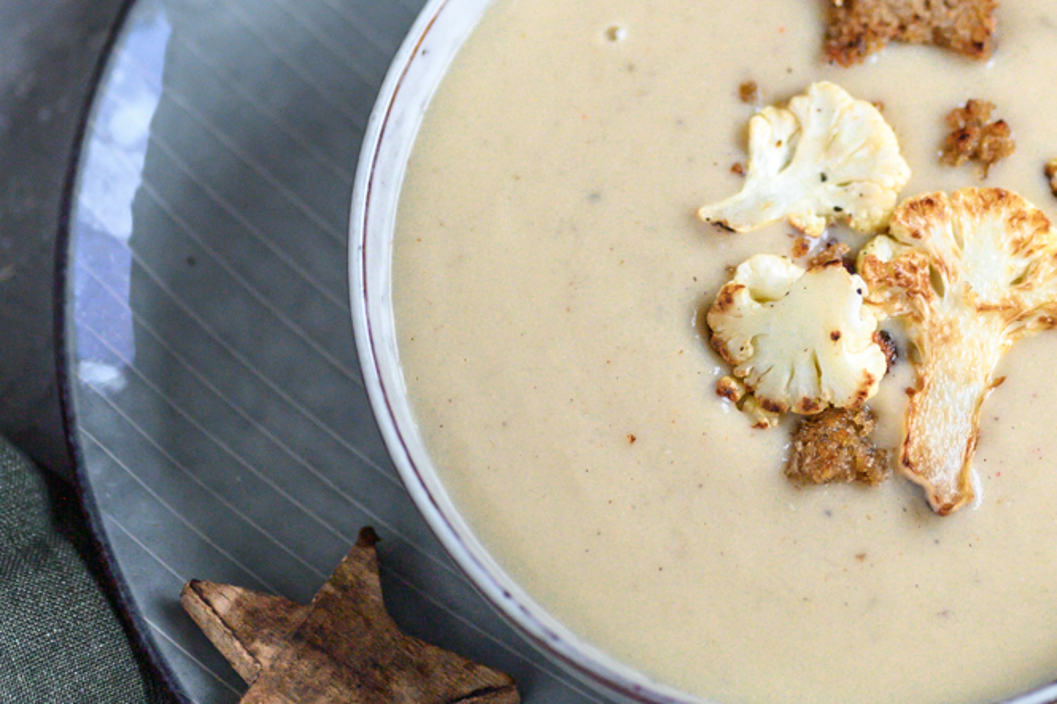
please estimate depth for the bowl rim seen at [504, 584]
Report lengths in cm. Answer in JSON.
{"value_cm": 46.2}
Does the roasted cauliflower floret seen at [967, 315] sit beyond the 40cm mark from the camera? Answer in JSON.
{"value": true}
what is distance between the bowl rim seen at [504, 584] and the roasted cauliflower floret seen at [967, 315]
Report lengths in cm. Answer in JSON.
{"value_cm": 8.5}
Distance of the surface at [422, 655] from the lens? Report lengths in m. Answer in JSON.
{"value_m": 0.495}
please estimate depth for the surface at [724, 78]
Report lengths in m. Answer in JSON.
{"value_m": 0.498}
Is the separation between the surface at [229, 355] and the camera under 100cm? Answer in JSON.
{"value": true}
